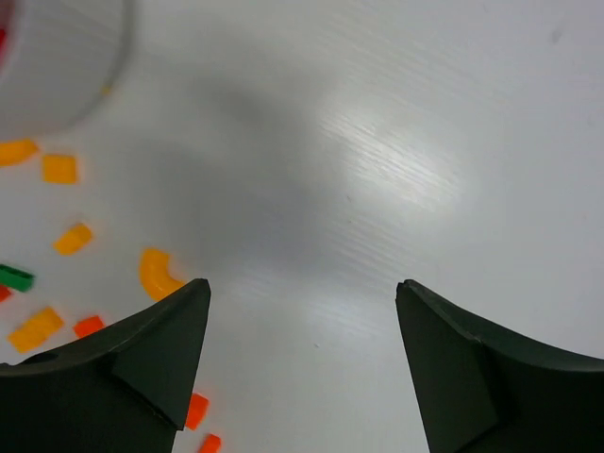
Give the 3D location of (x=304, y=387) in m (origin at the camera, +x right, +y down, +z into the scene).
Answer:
(-0.003, 0.116, 0.275)

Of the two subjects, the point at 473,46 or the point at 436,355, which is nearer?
the point at 436,355

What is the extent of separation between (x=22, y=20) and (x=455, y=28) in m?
0.218

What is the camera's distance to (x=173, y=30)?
0.204 metres

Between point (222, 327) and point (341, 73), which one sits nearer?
point (341, 73)

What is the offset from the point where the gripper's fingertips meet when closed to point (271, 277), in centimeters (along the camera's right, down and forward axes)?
(-2.2, 1.0, 10.0)

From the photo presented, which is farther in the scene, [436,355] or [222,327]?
[222,327]

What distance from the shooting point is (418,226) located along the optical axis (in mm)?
242

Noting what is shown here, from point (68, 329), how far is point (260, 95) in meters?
0.205

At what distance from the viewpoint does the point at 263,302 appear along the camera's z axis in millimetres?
254

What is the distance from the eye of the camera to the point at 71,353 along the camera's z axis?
7.6 cm

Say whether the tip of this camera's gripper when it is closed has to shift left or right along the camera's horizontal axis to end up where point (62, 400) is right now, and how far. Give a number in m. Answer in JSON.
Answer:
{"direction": "left", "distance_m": 0.036}

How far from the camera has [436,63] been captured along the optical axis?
0.702 feet

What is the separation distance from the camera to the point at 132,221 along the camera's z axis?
23.4 centimetres

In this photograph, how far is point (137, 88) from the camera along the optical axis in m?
0.212

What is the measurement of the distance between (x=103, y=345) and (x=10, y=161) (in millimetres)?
200

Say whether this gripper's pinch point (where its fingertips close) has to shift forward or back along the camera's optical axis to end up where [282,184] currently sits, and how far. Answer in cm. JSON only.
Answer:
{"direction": "forward", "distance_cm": 8.2}

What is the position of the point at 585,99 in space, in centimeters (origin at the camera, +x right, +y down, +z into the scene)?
(16.8, -8.0, 22.3)

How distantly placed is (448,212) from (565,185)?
0.256ft

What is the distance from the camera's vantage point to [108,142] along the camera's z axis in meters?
0.220

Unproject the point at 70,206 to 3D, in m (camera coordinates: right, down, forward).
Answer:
(-0.149, -0.016, 0.230)

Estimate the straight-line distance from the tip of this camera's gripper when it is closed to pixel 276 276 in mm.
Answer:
102

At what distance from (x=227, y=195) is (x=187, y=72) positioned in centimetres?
7.4

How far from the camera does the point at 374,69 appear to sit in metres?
0.214

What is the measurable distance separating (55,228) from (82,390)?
211 millimetres

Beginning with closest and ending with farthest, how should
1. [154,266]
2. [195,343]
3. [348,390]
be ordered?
[195,343], [154,266], [348,390]

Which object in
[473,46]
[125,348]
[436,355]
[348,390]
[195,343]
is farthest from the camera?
[348,390]
